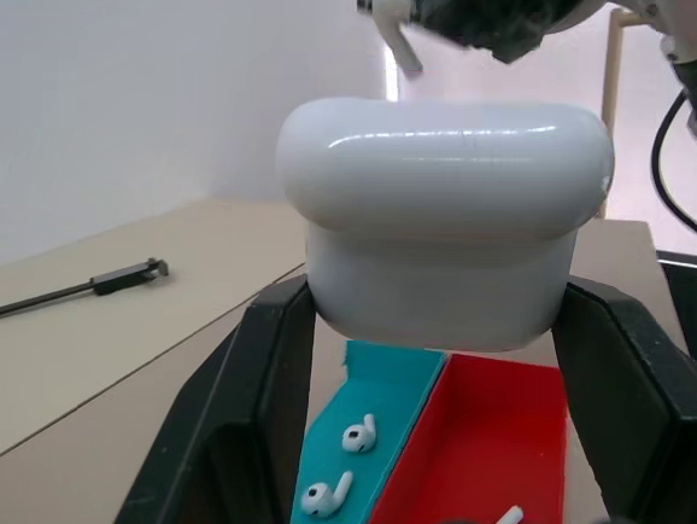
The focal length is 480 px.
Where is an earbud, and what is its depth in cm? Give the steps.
Pixel: (320, 504)
Endpoints: (302, 508), (349, 489)
Size in pixels = √((349 - 302)² + (508 - 489)²) = 51 px
Real size ≈ 2.4 cm
Distance from the camera = focal length · real size / size in pixels = 480 · 2.4 / 51 = 22.6 cm
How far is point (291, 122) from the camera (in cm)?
7.4
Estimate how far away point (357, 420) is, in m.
0.29
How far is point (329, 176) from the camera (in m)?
0.07
